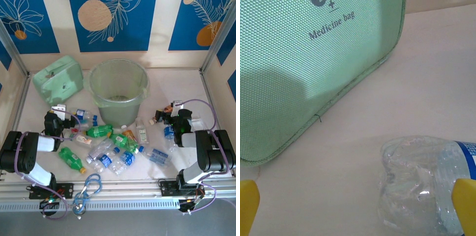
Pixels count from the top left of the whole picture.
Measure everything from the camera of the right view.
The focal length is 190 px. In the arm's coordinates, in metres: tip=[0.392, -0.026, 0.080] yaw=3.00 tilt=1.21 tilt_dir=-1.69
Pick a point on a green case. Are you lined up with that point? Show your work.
Green case: pixel (267, 73)
Spot straight below the gripper: (361, 226)
Gap right in the picture ~ -0.059 m
Gap up in the picture ~ 0.076 m
Picture right, in the arm's axes = (cos(yaw), sin(yaw)) = (cos(3.00), sin(3.00)) = (-0.990, 0.141)
Picture up, in the arm's axes = (-sin(yaw), cos(yaw)) = (-0.141, -0.990)
Move = gap right * picture right + gap up * picture up = -0.059 * (-0.990, 0.141) + 0.076 * (-0.141, -0.990) = (0.048, -0.084) m
Target = tip + move = (0.392, -0.026) + (0.048, -0.084) = (0.440, -0.110) m
Distance to move = sqrt(0.048**2 + (-0.084)**2) = 0.097 m
Lined up (within 0.02 m)? 0.097 >= 0.02, so no
